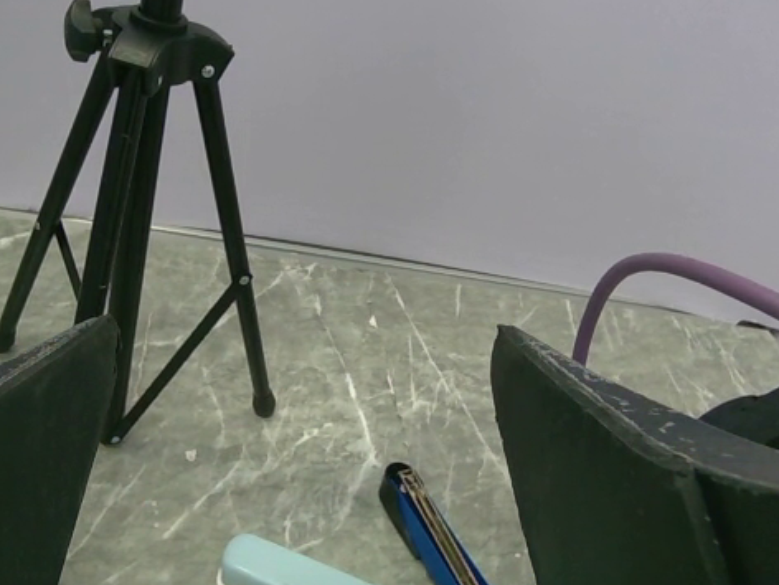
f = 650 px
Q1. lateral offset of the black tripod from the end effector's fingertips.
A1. My estimate is 7.4 cm to the left.

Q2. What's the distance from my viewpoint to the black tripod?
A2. About 28.4 cm from the camera.

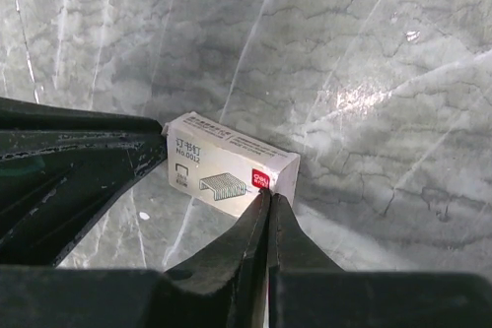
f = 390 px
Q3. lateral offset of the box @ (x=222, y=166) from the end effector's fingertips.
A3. My estimate is 1.9 cm to the left.

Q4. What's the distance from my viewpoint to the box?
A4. About 15.2 cm from the camera.

